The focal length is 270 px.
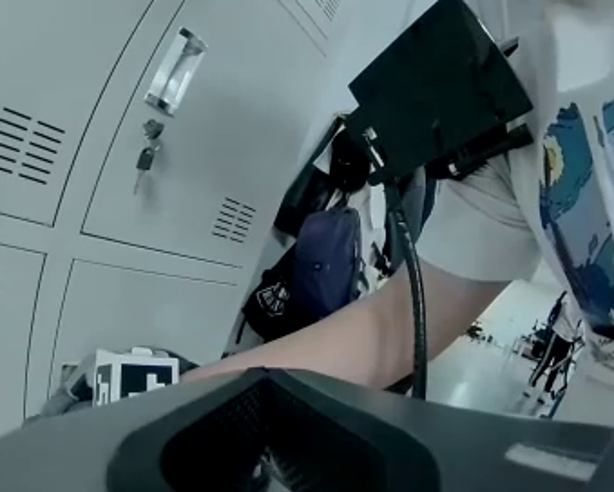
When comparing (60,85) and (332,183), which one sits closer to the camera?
(60,85)

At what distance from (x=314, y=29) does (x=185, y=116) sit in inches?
11.50

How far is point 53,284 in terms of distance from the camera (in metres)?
0.219

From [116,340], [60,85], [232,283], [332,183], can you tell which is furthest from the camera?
[332,183]

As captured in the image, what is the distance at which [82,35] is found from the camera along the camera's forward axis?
0.164 meters

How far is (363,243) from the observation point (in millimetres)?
952

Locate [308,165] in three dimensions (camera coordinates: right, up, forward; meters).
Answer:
(0.011, 0.325, 1.079)

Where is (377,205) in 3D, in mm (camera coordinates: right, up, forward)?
(255, 145, 974)

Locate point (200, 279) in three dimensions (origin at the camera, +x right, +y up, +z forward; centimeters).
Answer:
(-15.5, -5.0, 37.7)

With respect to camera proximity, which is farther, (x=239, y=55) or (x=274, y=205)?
(x=274, y=205)

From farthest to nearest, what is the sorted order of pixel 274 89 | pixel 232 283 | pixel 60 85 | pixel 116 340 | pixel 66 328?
pixel 232 283 → pixel 274 89 → pixel 116 340 → pixel 66 328 → pixel 60 85

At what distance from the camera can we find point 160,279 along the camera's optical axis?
32.5 cm

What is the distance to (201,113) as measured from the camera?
0.973 feet

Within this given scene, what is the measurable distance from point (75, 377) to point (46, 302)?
105mm

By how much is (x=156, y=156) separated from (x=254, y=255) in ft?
0.753

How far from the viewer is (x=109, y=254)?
0.261m

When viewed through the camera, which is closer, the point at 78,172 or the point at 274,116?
the point at 78,172

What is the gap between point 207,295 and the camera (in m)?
0.395

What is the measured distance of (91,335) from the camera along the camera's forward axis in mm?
269

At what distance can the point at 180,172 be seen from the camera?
30.1 centimetres

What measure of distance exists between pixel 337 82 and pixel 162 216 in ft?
3.849

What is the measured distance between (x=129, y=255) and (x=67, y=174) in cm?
11.8

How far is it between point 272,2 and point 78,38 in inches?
10.84
